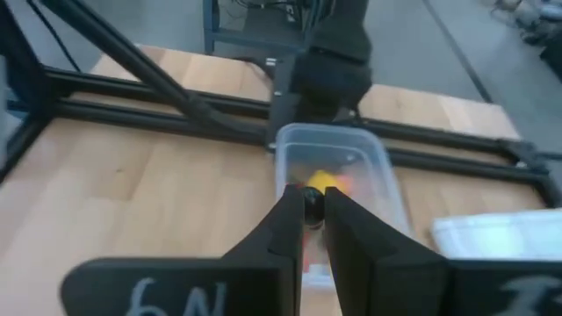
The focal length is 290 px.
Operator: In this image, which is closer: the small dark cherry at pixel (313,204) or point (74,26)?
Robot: small dark cherry at pixel (313,204)
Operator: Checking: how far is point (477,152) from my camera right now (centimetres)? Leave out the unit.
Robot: 45.9
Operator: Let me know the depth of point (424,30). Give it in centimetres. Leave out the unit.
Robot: 265.5
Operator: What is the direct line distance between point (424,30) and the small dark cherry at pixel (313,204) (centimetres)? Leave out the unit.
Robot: 311.2
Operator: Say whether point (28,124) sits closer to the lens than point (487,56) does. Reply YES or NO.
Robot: YES
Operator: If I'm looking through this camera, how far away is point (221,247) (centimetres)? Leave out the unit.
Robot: 31.2
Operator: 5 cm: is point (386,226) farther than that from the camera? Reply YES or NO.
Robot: YES
